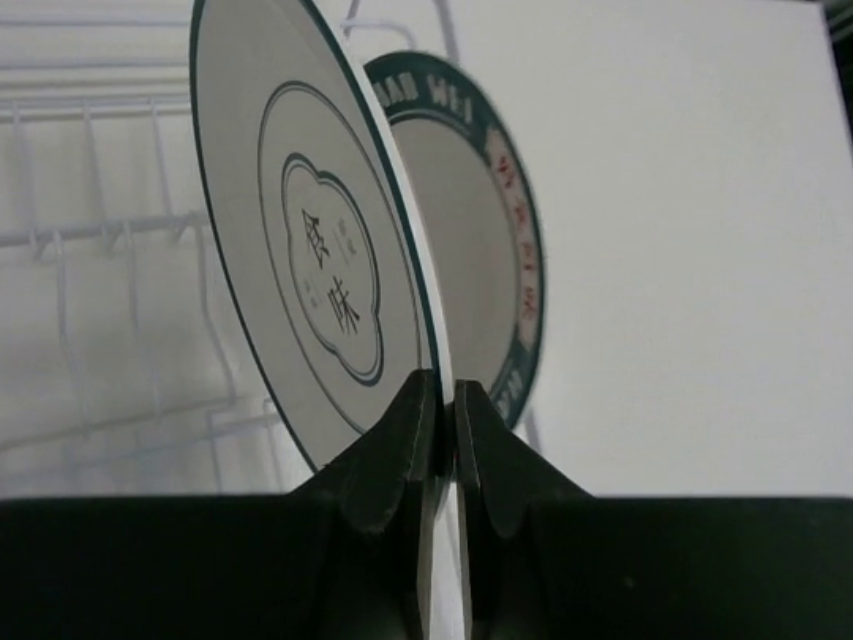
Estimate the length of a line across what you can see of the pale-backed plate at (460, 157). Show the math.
Actual size ≈ 12.5 cm
Edges: (427, 54), (527, 399)
Size in pixels = √((527 − 427)² + (399 − 54)²) = 359 px
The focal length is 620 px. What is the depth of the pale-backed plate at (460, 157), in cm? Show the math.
Distance from the camera = focal length × actual size / size in pixels = 620 × 12.5 / 359 = 21.6 cm
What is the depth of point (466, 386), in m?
0.132
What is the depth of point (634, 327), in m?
0.424
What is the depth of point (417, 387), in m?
0.131
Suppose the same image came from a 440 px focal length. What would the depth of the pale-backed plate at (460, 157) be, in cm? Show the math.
Distance from the camera = focal length × actual size / size in pixels = 440 × 12.5 / 359 = 15.3 cm
